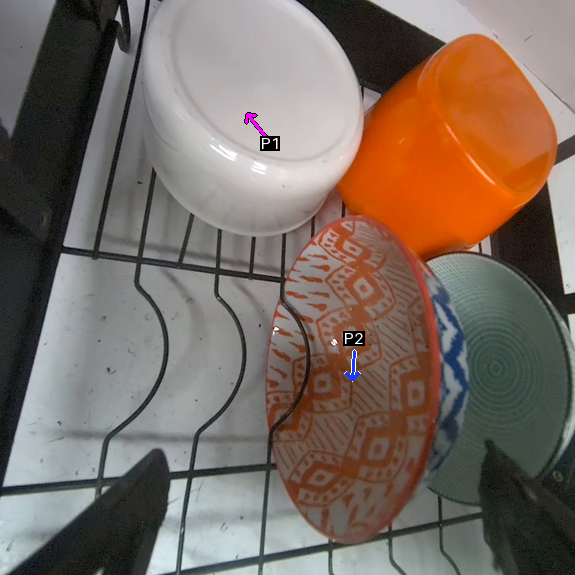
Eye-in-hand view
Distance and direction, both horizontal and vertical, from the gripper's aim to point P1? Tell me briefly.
1.3 in to the left and 3.4 in up, roughly.
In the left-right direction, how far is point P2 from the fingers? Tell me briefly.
0.5 in to the right.
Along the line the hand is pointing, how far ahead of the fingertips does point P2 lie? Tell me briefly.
Point P2 is 2.3 in ahead.
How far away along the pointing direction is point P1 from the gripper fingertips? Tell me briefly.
Estimated 3.6 in.
